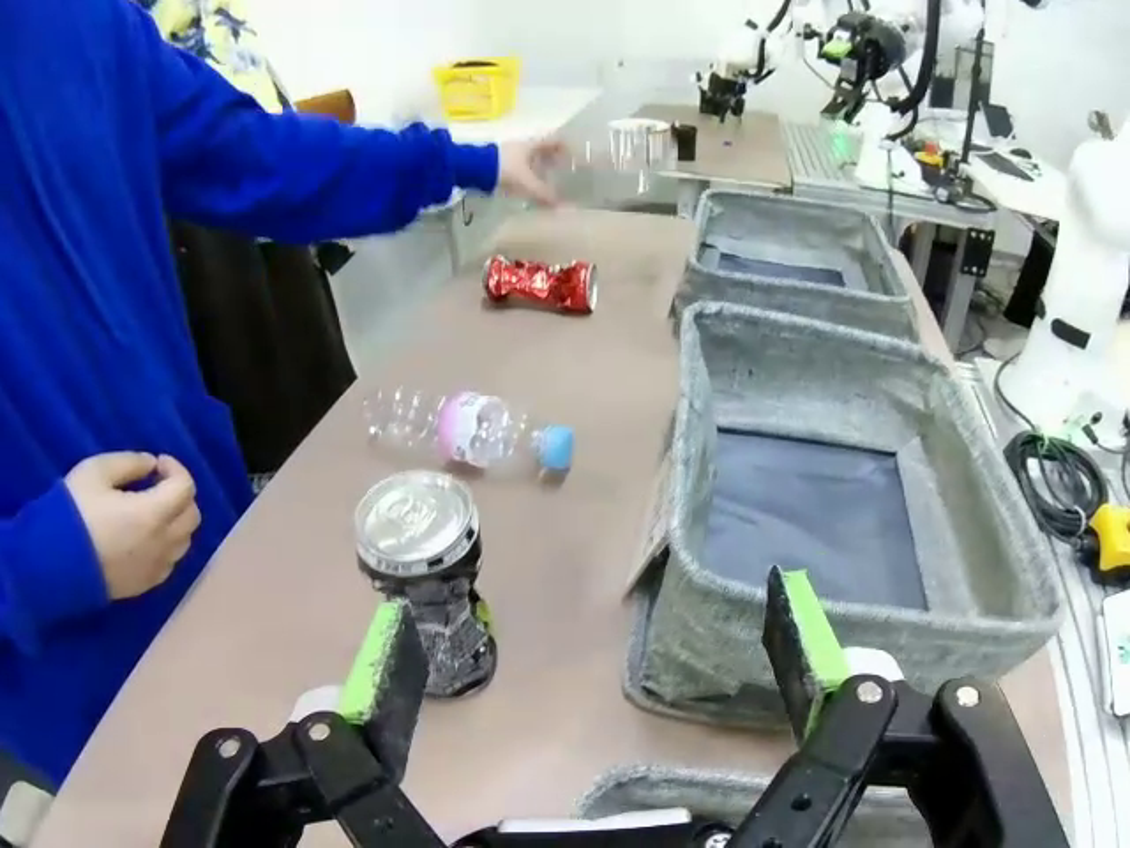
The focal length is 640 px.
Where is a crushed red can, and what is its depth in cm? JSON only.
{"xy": [558, 287], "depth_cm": 67.4}
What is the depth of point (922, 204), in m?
1.45
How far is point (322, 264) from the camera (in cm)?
99.7
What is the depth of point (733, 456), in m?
0.49
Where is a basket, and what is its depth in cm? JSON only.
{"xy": [477, 87], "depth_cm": 183.9}
